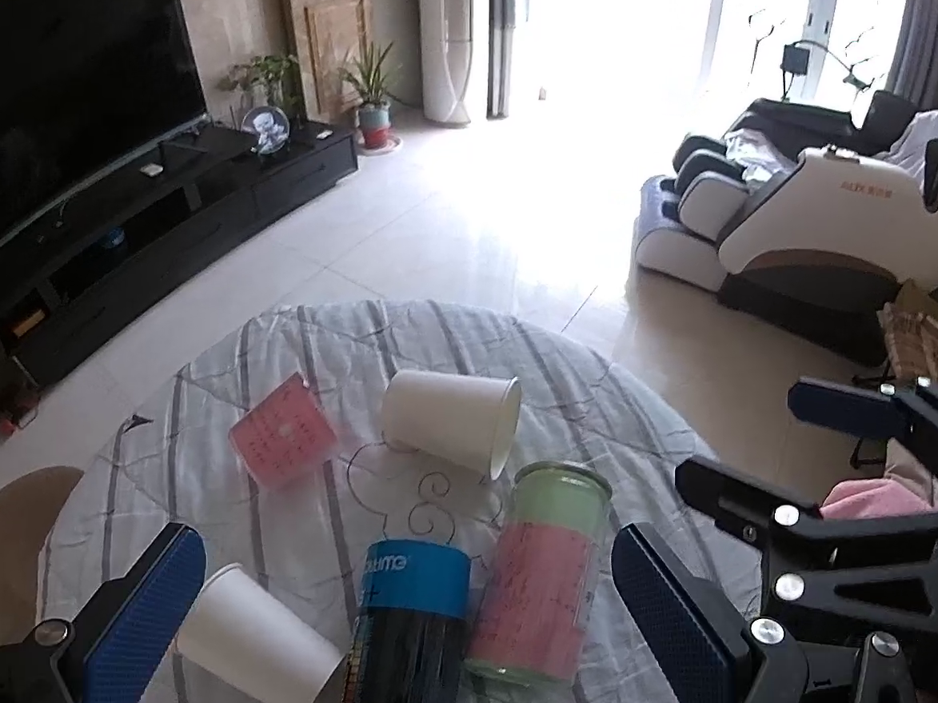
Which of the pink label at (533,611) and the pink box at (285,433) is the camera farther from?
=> The pink box.
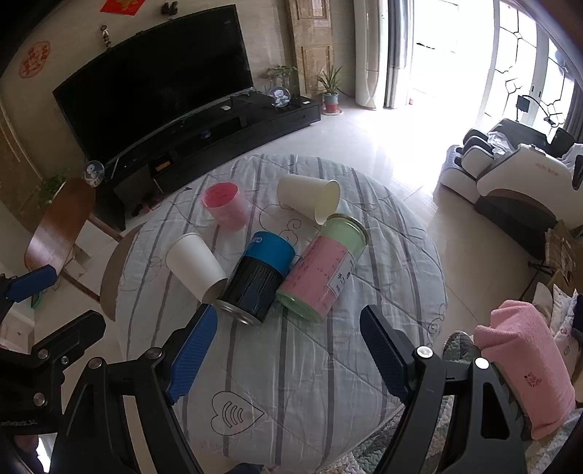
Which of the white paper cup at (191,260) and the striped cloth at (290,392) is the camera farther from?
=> The white paper cup.
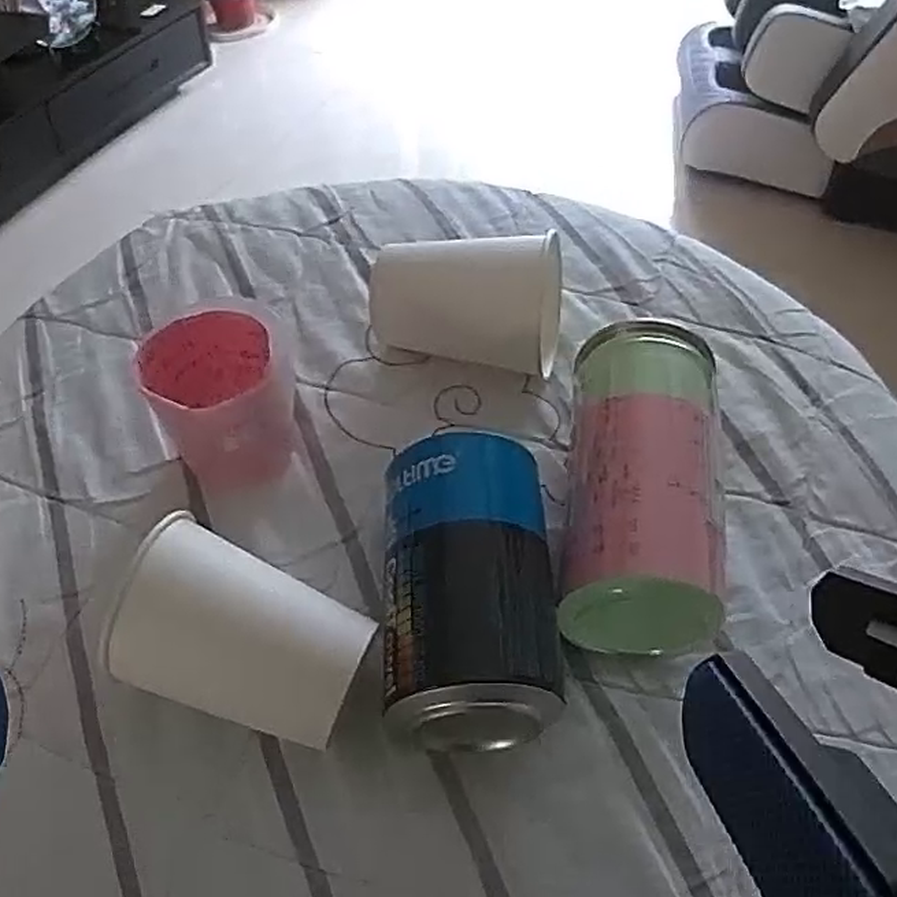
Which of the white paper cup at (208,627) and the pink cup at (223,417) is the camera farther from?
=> The pink cup.
